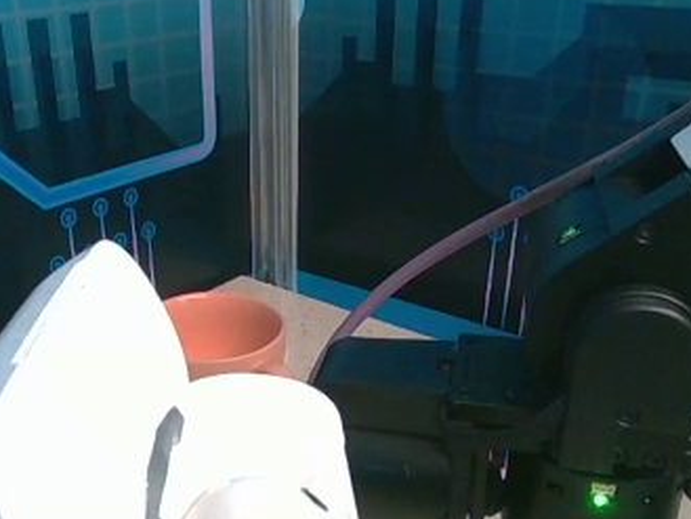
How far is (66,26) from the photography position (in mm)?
660

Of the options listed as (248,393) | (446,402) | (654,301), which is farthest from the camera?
(446,402)

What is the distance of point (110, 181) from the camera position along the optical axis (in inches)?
28.91

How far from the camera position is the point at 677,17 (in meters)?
0.653

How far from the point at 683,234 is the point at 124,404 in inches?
7.43

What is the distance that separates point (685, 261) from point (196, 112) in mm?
641

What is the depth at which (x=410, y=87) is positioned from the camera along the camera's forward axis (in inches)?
31.27

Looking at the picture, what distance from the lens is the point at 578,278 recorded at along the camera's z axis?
0.237 m

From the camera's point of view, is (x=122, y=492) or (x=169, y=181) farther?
(x=169, y=181)

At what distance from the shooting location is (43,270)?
0.691 m

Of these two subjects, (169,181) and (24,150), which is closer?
(24,150)

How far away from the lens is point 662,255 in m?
0.230

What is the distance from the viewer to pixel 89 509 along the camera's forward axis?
0.058 meters

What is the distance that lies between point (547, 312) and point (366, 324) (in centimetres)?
56.3

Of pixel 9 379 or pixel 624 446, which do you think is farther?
pixel 624 446

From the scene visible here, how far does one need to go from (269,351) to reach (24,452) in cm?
54.2

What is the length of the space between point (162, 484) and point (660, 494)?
9.03 inches

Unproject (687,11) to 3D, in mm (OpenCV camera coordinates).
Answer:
(249, -181, 647)

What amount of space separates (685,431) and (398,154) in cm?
61.2

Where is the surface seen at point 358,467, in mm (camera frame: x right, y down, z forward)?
(4, 71, 277)

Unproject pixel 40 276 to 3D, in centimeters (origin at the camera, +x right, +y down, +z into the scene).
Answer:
(-26.7, 1.4, 69.0)

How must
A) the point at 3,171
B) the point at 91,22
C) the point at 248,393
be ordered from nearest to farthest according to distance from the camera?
1. the point at 248,393
2. the point at 3,171
3. the point at 91,22

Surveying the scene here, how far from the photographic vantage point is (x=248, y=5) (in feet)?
2.721
